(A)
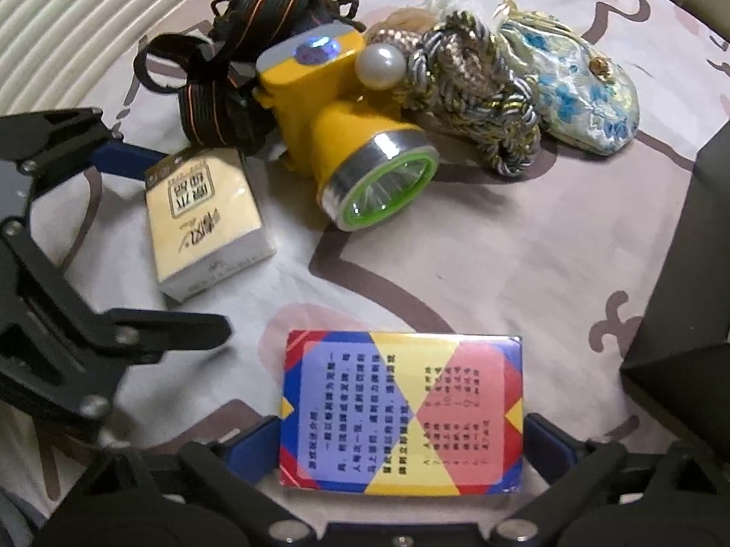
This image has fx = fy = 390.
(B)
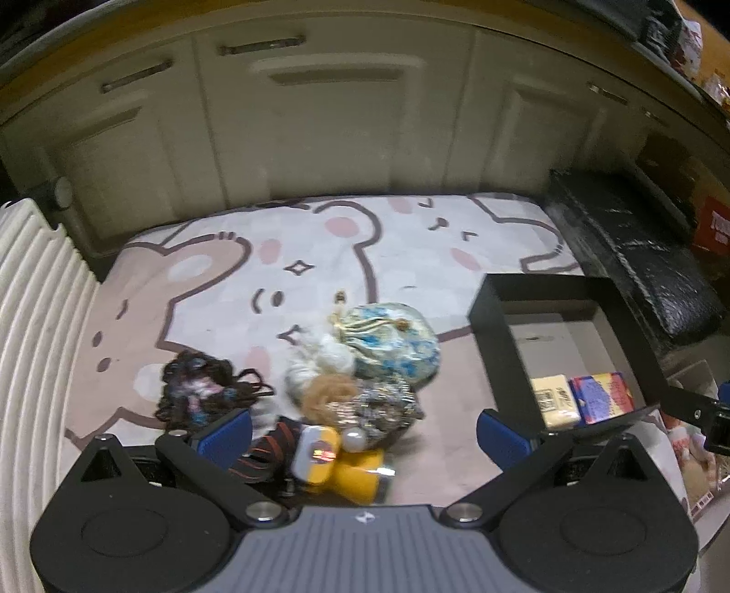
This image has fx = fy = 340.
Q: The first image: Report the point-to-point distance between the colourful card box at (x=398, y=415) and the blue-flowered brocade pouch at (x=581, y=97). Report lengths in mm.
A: 177
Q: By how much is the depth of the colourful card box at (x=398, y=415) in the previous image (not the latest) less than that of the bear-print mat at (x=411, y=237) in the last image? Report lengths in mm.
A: 331
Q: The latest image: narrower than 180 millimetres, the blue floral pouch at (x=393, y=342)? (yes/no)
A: Yes
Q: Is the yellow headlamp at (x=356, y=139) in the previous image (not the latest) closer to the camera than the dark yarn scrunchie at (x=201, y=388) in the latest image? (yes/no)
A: Yes
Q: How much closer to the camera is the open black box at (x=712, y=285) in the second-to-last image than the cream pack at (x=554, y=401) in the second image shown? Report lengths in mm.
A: 179
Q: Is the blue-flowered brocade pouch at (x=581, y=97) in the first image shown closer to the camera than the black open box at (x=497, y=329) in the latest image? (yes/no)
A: Yes
